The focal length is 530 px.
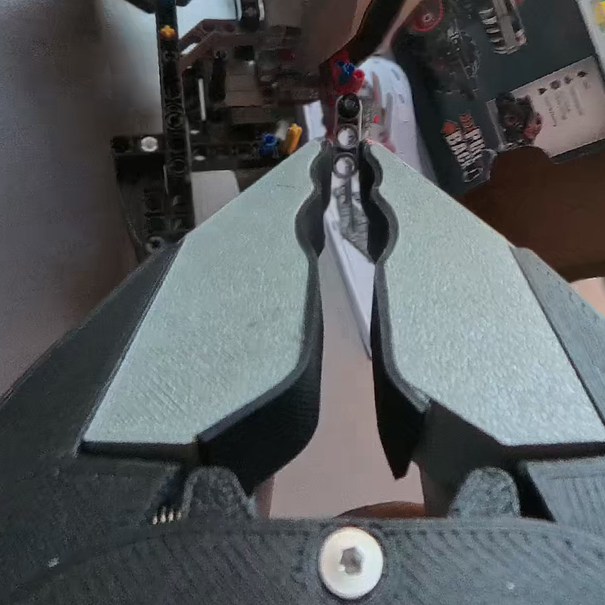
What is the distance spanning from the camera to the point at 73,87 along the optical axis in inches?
8.15

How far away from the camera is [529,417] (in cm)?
6.9

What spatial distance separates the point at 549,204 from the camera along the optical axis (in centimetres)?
39.3

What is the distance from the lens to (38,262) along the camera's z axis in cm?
19.1

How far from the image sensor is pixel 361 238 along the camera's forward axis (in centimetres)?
31.9

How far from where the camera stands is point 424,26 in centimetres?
37.3

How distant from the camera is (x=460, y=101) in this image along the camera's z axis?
0.373 m

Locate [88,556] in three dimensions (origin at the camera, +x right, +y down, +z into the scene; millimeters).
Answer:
(-19, 22, 58)

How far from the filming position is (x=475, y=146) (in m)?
0.376

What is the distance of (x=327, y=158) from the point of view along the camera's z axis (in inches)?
4.89
